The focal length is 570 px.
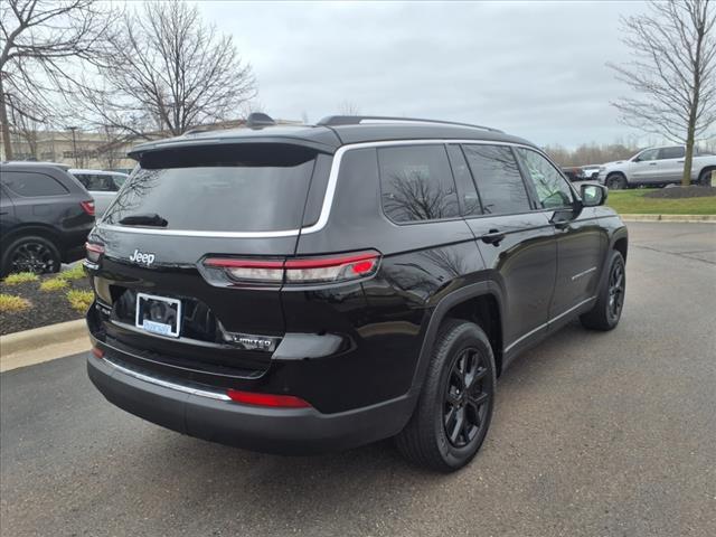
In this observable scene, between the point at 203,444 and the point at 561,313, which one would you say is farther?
the point at 561,313

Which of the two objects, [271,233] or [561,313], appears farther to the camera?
[561,313]

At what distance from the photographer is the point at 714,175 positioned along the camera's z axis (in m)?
19.8

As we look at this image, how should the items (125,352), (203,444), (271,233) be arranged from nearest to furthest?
1. (271,233)
2. (125,352)
3. (203,444)

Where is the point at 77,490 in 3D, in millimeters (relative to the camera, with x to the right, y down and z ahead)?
(-1484, 1176, 2996)

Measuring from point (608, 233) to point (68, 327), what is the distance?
5.20 meters

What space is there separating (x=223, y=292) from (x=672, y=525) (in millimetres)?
2213

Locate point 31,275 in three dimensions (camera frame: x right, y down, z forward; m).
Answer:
(-3.94, 0.09, 6.83)

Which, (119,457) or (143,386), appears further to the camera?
(119,457)

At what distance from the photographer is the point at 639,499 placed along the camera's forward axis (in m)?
2.69

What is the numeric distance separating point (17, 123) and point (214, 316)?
18.0m

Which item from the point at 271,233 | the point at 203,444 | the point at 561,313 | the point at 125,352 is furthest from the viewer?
the point at 561,313

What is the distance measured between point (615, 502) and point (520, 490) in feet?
1.42

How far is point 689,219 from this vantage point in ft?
47.5

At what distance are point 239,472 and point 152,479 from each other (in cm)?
47

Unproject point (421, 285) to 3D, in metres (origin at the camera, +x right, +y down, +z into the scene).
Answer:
(0.29, 0.08, 2.64)

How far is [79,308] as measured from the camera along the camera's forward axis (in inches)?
235

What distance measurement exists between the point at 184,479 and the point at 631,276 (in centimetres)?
694

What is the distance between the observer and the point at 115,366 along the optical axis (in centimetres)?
290

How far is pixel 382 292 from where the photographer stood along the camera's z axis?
245 cm

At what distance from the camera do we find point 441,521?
2.60 m

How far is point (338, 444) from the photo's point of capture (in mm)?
2441

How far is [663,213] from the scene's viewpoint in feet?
51.0
